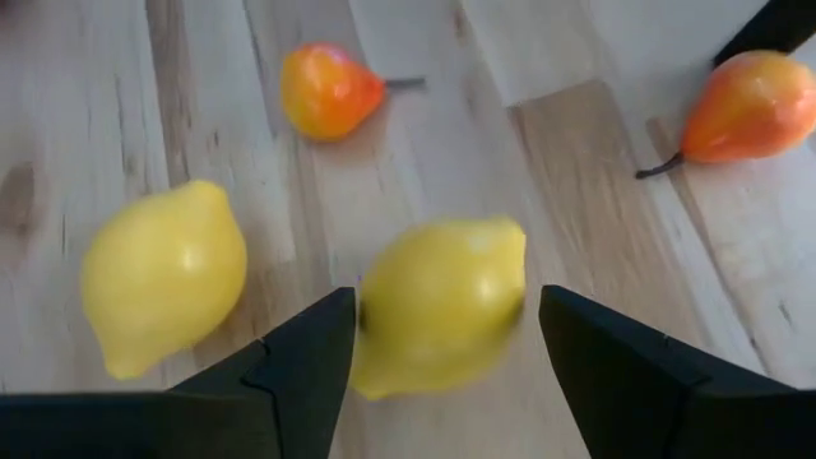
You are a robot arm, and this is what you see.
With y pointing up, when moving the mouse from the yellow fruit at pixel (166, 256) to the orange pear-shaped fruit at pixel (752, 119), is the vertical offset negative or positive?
positive
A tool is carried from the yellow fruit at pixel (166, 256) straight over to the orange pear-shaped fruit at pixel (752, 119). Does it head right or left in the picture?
right
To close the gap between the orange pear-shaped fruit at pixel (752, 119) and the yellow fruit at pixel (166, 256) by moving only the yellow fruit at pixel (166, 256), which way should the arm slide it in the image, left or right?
right
